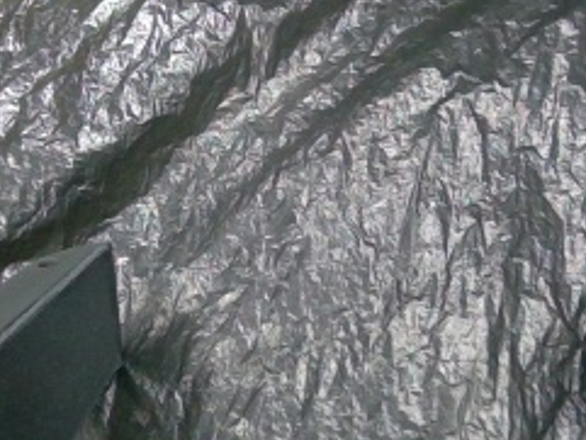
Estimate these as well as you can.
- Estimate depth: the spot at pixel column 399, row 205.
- 12.3 cm.
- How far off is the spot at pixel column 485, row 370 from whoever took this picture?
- 10.6 cm.
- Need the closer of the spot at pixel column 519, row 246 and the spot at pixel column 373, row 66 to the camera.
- The spot at pixel column 519, row 246.
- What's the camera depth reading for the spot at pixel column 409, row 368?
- 10.8 cm.
